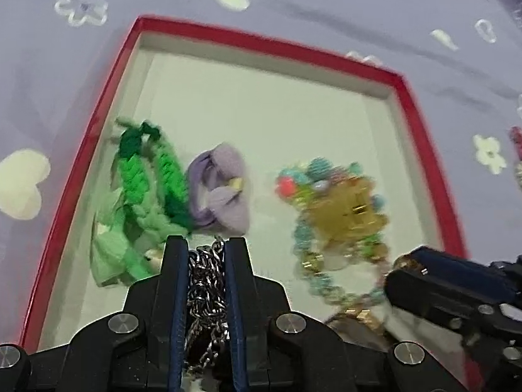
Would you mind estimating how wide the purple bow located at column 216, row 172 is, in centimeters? roughly 2.9 centimeters
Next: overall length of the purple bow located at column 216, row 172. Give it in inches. roughly 1.7 inches
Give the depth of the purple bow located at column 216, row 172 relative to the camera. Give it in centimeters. roughly 20.8 centimeters
